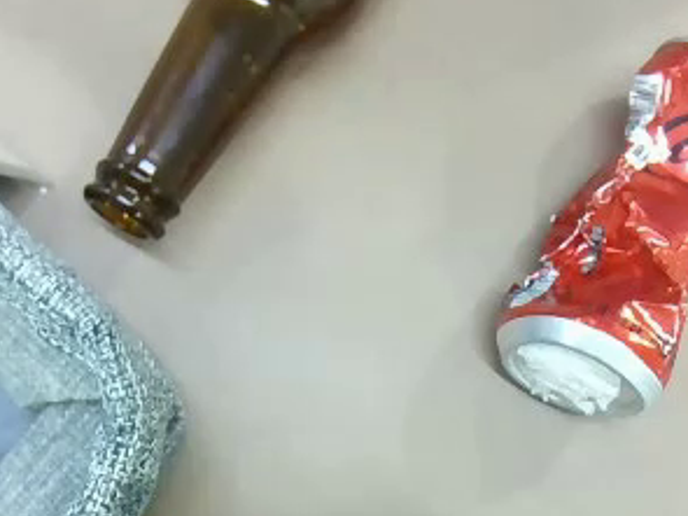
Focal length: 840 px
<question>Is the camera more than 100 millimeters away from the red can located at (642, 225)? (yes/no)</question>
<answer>Yes</answer>
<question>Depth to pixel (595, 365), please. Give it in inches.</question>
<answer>Roughly 9.4 inches from the viewpoint.</answer>
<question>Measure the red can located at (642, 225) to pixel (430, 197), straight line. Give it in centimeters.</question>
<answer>roughly 7.1 centimeters</answer>
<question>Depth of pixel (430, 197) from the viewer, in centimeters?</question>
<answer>28.4 centimeters from the camera.</answer>
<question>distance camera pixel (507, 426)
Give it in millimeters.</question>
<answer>It's about 270 millimeters away.</answer>
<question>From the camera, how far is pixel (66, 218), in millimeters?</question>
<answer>Looks like 261 millimeters.</answer>
